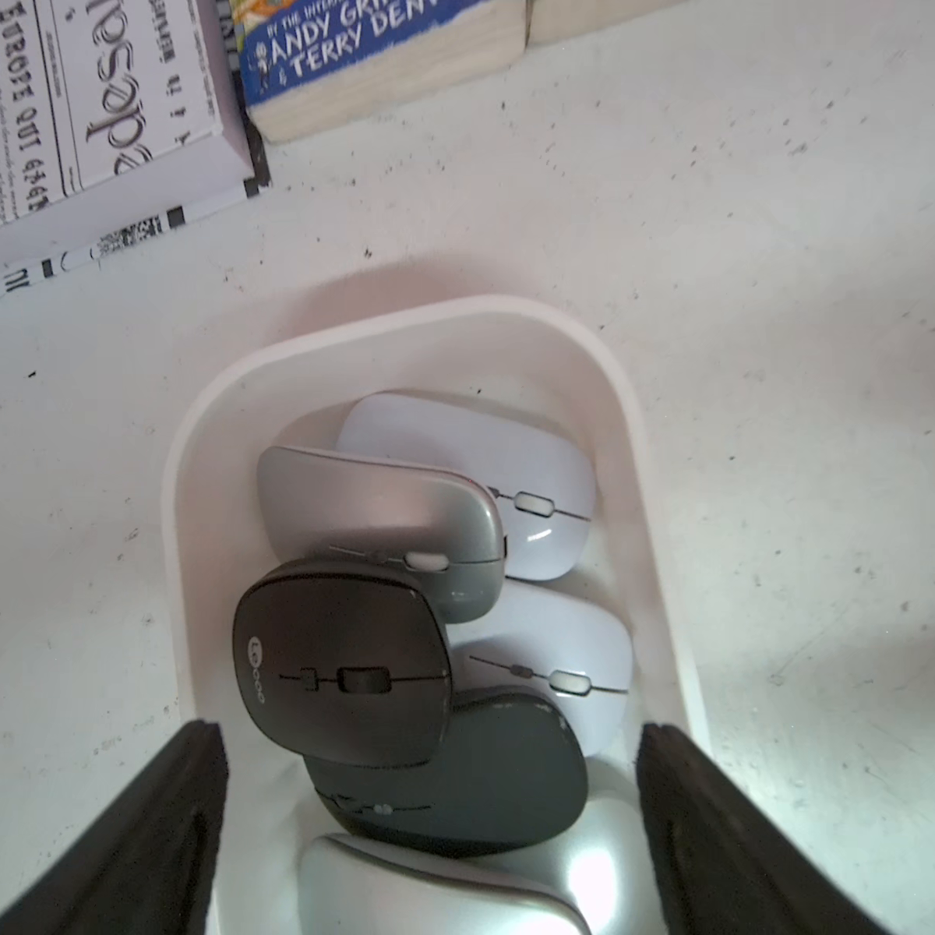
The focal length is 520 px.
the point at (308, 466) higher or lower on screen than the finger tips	higher
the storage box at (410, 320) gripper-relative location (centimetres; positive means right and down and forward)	-1.3, -4.8, 11.3
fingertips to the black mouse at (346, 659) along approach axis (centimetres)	5.6
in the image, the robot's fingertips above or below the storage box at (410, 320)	below
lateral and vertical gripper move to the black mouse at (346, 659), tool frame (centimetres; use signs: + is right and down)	-3.2, 3.6
